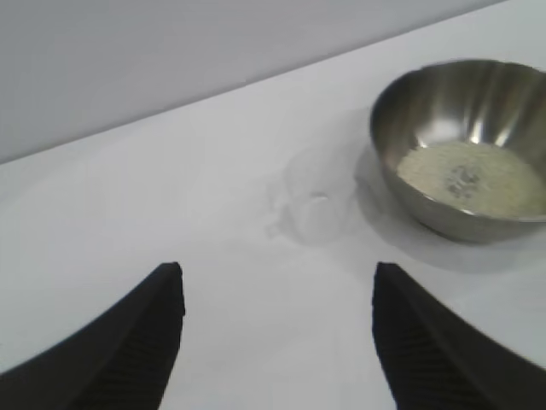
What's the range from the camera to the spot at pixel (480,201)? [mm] 444
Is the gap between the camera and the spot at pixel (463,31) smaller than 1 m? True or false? True.
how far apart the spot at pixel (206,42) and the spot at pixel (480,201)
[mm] 368
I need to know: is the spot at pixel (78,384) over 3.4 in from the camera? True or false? False.
